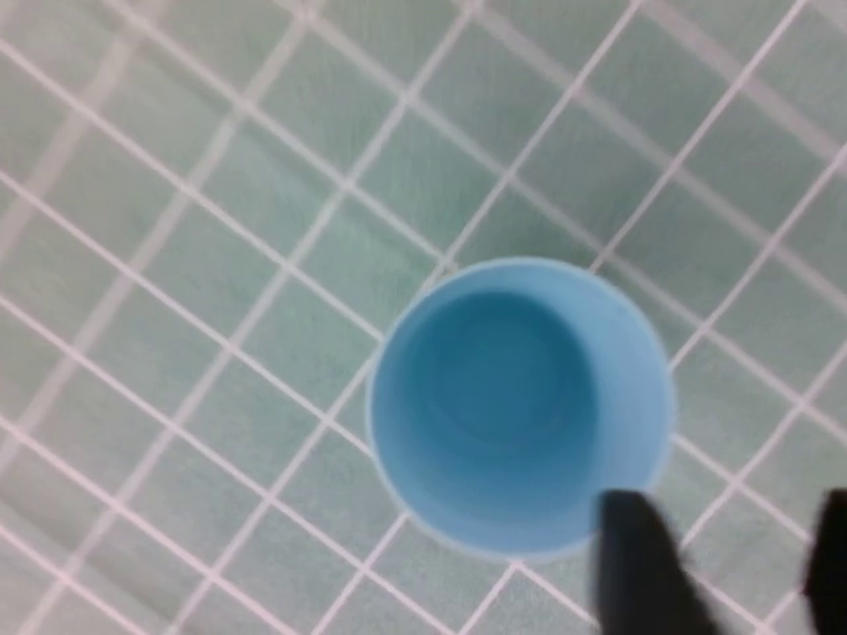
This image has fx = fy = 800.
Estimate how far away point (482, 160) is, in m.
0.31
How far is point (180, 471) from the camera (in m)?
0.33
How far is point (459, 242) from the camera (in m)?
0.31
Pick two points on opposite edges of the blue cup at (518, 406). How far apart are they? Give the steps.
Physical size ≈ 8.7 cm
Opposite edges: (405, 508), (632, 304)
Size in pixels = √((632 - 405)² + (508 - 304)²) = 305 px
